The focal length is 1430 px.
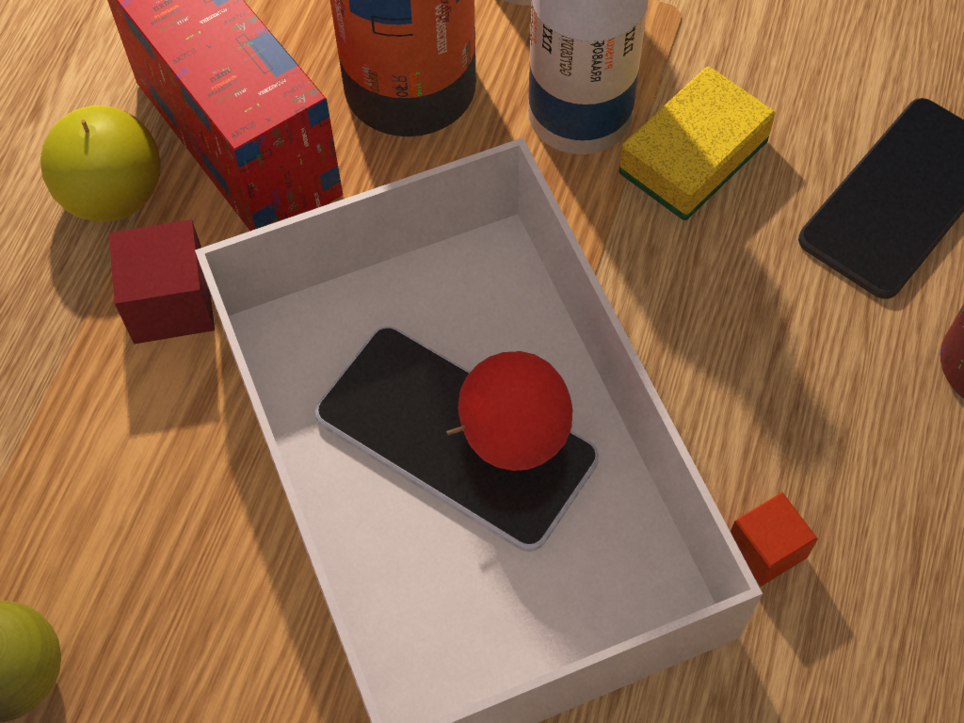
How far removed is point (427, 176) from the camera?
0.82 metres

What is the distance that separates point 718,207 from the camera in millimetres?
899

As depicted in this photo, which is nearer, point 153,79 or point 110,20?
point 153,79

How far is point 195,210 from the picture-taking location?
2.955 ft

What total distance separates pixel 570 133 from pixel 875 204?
19.6 cm

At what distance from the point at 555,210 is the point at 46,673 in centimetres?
36.9

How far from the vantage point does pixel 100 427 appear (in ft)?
2.73

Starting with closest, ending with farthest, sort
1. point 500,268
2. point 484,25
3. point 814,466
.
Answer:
1. point 814,466
2. point 500,268
3. point 484,25

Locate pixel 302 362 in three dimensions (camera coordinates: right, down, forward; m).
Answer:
(-0.106, 0.001, 0.846)

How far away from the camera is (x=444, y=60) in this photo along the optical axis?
0.87m

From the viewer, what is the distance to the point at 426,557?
0.79 m

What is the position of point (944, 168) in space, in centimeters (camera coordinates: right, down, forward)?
(29.3, -12.2, 90.1)

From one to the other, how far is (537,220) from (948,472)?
0.28 metres

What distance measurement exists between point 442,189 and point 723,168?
0.588 feet

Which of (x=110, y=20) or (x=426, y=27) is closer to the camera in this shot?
(x=426, y=27)

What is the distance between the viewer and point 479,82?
945 mm

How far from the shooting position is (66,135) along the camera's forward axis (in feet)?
2.79
